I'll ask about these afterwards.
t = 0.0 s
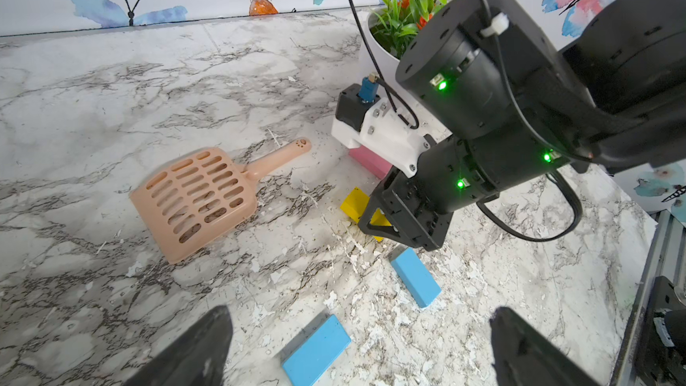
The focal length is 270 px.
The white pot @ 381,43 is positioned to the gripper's right.
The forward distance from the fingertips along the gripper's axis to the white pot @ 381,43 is 32.9 cm.
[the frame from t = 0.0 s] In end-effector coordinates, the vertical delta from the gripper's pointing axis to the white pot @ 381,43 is 6.4 cm up.
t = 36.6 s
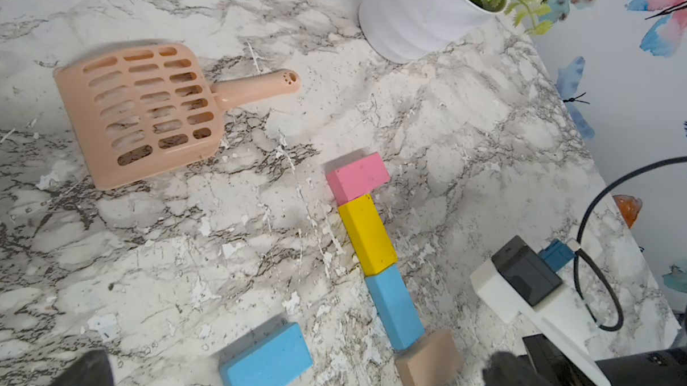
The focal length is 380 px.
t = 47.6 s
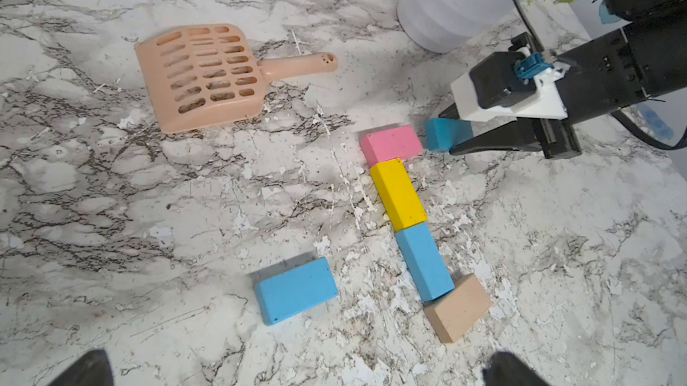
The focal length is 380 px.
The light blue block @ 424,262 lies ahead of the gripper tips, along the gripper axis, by 18.7 cm.
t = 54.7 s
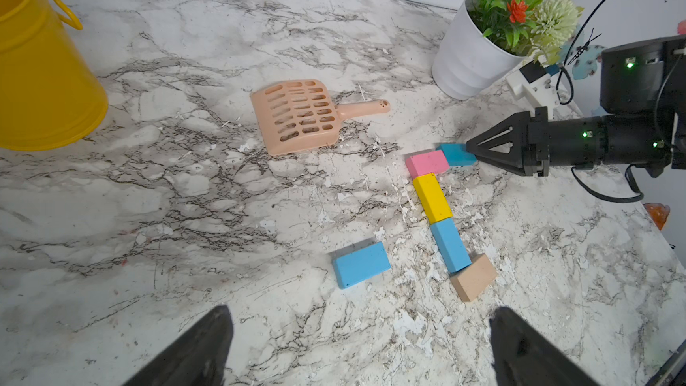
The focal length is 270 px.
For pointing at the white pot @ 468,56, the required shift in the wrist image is up.
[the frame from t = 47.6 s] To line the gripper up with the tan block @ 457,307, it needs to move 13.5 cm to the right.
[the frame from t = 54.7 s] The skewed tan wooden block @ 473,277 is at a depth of 31.9 cm.
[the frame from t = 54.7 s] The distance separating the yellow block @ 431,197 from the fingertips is 26.7 cm.
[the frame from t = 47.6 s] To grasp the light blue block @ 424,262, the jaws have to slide right.
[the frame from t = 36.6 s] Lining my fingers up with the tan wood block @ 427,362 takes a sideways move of 10.7 cm to the right.
